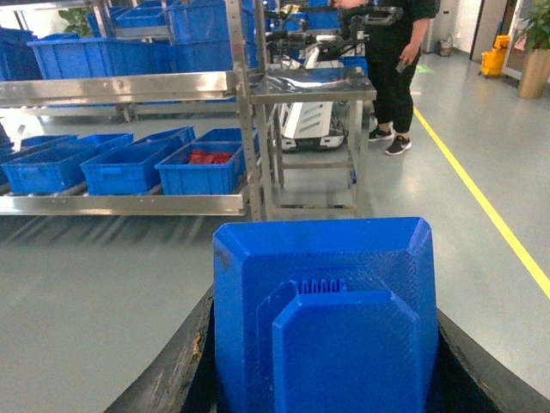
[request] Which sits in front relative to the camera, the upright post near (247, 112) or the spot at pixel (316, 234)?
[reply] the spot at pixel (316, 234)
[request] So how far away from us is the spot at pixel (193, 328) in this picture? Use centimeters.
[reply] 7.3 cm
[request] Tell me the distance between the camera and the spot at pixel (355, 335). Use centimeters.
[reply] 6.4 cm
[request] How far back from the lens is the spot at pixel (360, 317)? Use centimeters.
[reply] 6.4 cm
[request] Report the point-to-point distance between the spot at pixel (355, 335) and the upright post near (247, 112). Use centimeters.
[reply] 153.7 cm
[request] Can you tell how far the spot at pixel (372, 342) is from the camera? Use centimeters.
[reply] 6.5 cm
